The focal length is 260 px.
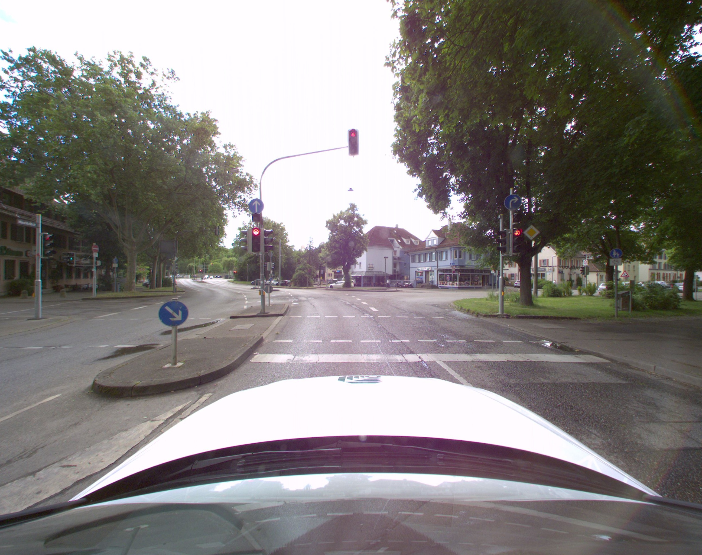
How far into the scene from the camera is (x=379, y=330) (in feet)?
24.6

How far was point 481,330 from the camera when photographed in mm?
7797

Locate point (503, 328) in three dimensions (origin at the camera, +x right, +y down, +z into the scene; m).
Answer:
(4.58, 1.60, 8.14)

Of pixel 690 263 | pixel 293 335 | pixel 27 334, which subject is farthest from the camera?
pixel 690 263

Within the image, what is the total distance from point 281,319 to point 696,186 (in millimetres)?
14198

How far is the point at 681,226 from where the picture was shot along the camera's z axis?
1433 cm

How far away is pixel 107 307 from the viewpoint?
1482 cm

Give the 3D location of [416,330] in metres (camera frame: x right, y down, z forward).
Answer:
(1.76, 1.55, 7.60)

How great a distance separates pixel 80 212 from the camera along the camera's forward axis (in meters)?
25.2

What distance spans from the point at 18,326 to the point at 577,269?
230 ft

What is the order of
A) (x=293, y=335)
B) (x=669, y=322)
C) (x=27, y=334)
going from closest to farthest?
(x=293, y=335) → (x=27, y=334) → (x=669, y=322)

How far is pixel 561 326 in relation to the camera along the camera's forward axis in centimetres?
851

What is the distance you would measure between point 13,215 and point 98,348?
27201 millimetres

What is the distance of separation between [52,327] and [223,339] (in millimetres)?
7491

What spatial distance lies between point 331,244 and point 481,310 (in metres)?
26.1

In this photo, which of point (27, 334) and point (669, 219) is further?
point (669, 219)

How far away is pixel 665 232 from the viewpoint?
15.4 m

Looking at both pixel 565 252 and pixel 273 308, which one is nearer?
pixel 273 308

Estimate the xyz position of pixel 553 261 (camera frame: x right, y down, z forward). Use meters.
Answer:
(37.79, -2.80, 50.34)

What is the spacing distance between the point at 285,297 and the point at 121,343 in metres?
14.2

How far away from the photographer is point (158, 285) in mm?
38841

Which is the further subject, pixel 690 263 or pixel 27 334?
pixel 690 263

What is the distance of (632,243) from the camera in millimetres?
22827
